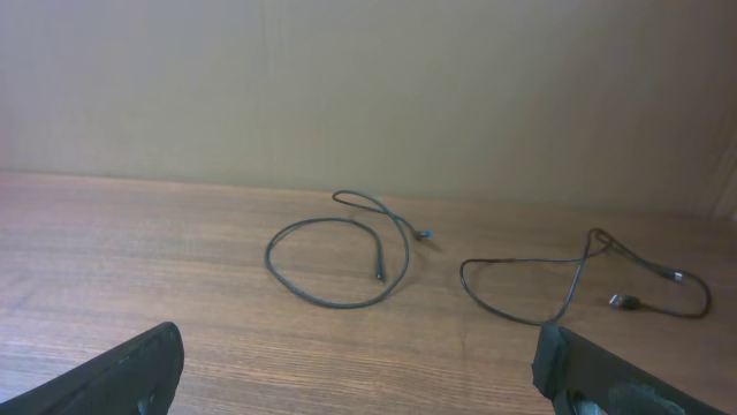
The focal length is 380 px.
- the small plug located at [623, 301] ahead of fingertips along the gripper's axis: 24.6 cm.
- side shift to align with the small plug located at [623, 301]: 27.3 cm right.
